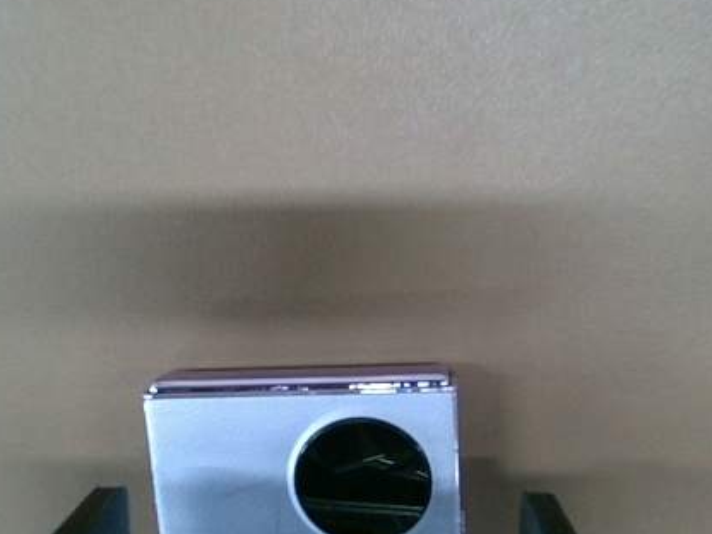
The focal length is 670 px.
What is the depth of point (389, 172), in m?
0.156
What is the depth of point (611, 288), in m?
0.157
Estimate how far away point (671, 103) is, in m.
0.149
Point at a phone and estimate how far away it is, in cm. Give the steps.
Position in the image: (307, 497)
Opposite edges: (157, 518), (460, 511)
Size in pixels = √((460 - 157)² + (518 - 511)²) = 303 px
True size ≈ 6.8 cm
Distance = focal length × true size / size in pixels = 670 × 6.8 / 303 = 15.0 cm
